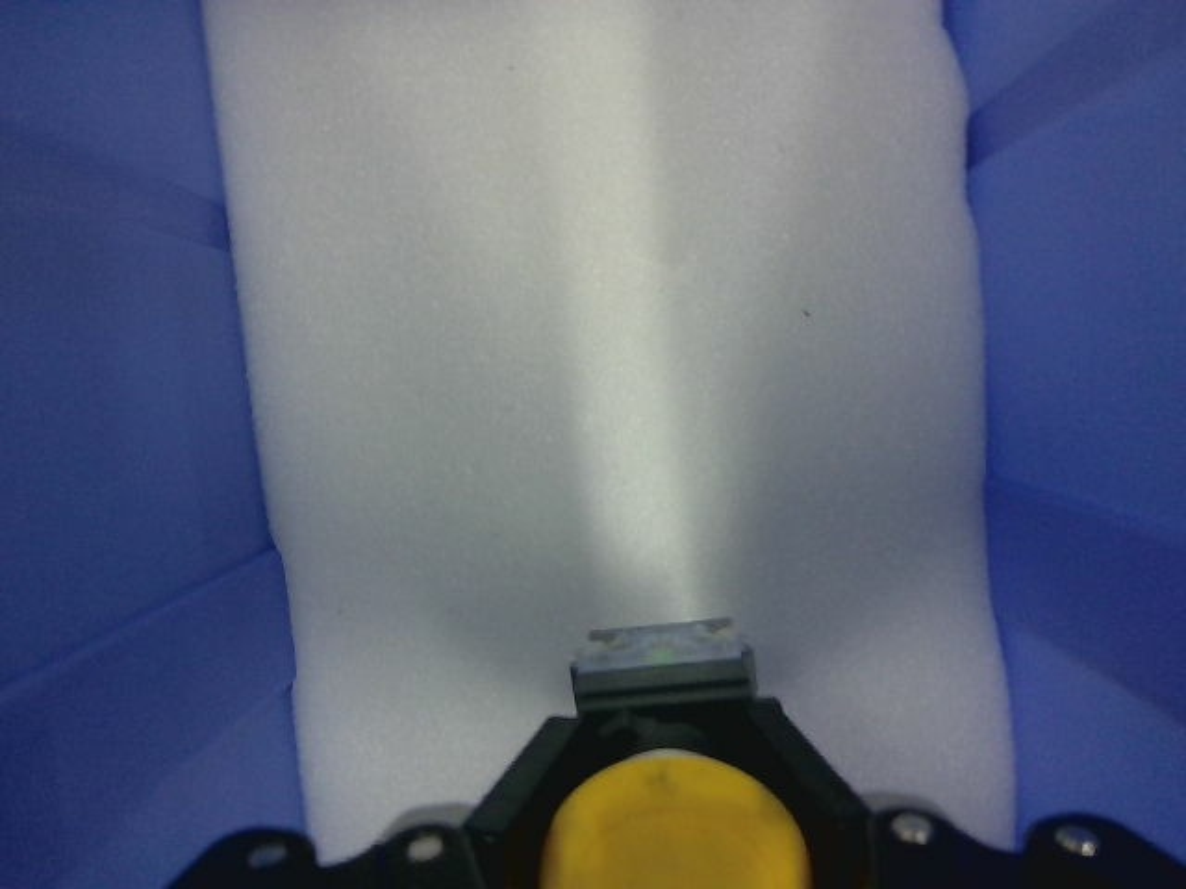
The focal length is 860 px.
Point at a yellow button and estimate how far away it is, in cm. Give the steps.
Location: (656, 823)
Edges: (553, 822), (795, 822)
Span in pixels = 795 - 553 = 242 px
True span: about 3.3 cm
Depth = focal length * true span / span in pixels = 860 * 3.3 / 242 = 11.7 cm
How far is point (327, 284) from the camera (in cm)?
20.2
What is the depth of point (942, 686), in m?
0.20
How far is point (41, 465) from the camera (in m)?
0.13
